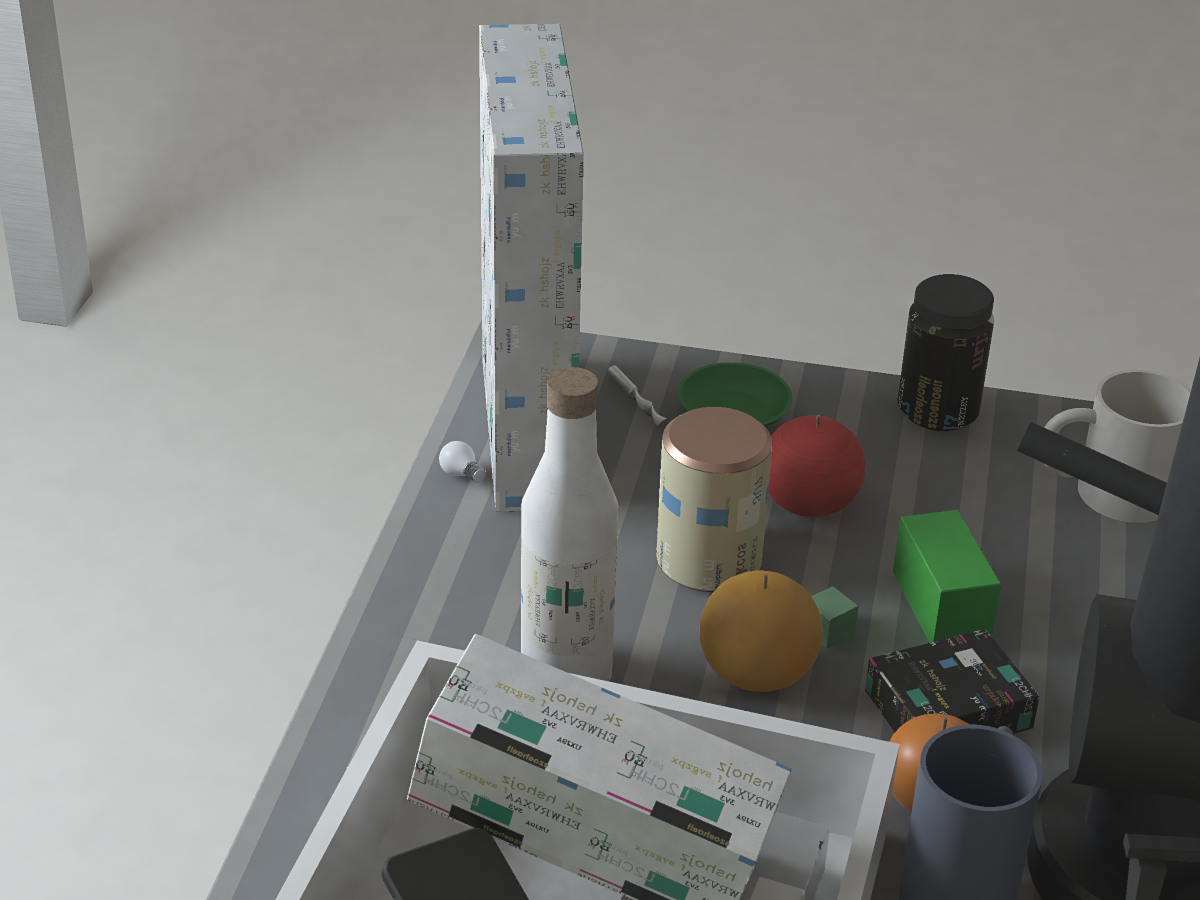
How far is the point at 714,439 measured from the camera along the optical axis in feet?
4.665

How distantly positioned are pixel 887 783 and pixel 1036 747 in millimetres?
175

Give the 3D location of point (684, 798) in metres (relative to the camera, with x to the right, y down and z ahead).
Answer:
(0.045, 0.186, 1.134)

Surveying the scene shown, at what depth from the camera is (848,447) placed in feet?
4.926

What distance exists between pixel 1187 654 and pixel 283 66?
2652 millimetres

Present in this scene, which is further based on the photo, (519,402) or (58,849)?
(58,849)

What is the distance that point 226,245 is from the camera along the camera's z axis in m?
3.042

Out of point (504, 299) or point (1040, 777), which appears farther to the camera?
point (504, 299)

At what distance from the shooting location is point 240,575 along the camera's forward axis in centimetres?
244.9

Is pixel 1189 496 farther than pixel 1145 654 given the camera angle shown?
No

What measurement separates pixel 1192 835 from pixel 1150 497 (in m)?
0.280

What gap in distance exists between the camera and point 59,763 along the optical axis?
219.8cm

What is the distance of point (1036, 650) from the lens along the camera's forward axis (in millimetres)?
1424

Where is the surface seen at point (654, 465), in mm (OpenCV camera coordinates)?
(41, 12, 1581)

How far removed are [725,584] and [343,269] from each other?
172.0 centimetres

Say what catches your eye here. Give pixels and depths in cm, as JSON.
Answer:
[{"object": "box", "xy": [527, 241], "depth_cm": 139.9}]

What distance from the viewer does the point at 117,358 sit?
110.33 inches

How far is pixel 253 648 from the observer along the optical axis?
234.9 centimetres
